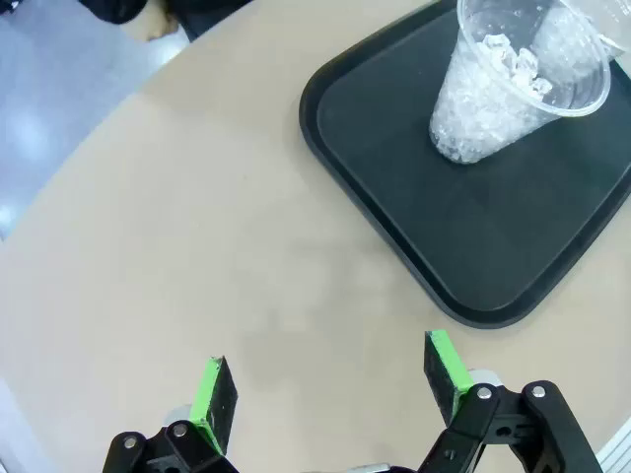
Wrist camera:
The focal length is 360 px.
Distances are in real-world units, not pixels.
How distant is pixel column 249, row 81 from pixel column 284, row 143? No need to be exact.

About 3 inches

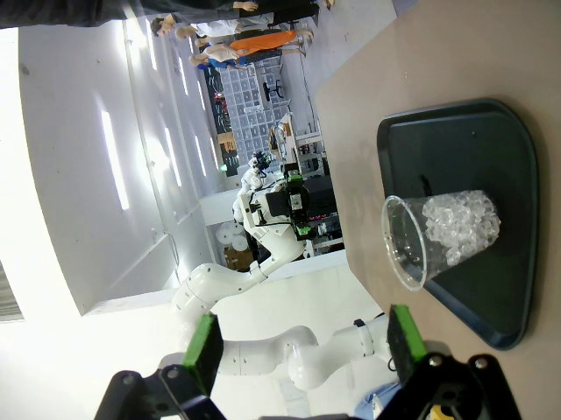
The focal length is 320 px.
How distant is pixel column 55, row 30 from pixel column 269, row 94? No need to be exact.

About 175 inches

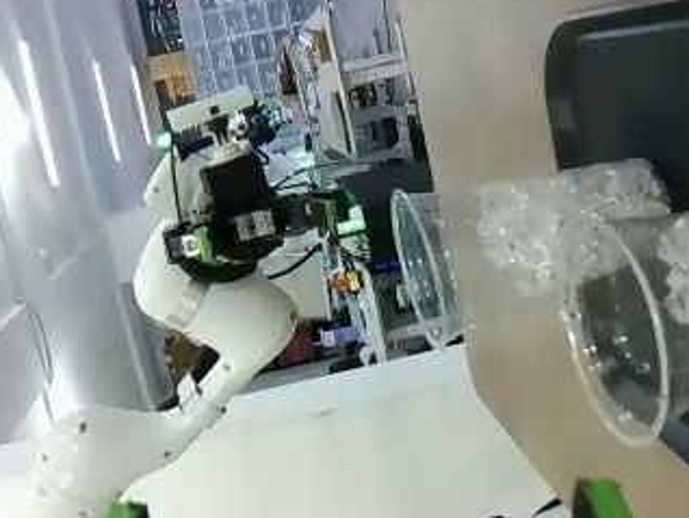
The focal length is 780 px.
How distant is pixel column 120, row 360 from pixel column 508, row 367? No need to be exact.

About 206 inches

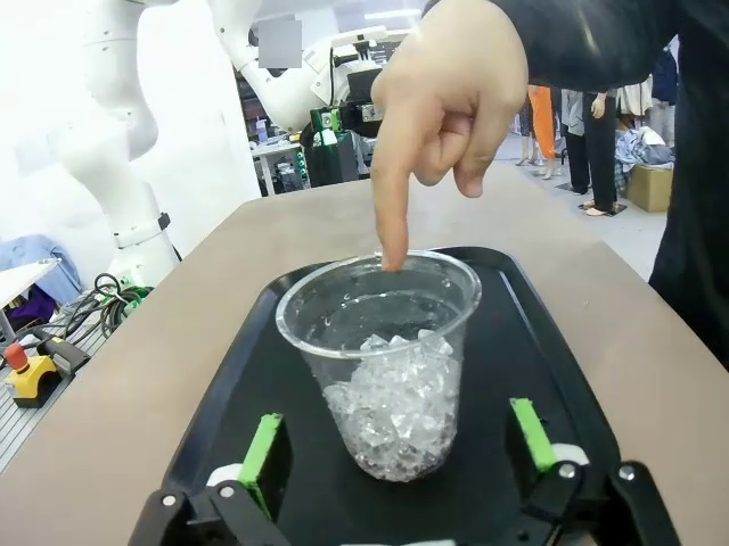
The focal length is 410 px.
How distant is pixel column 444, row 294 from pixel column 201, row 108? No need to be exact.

About 66 inches

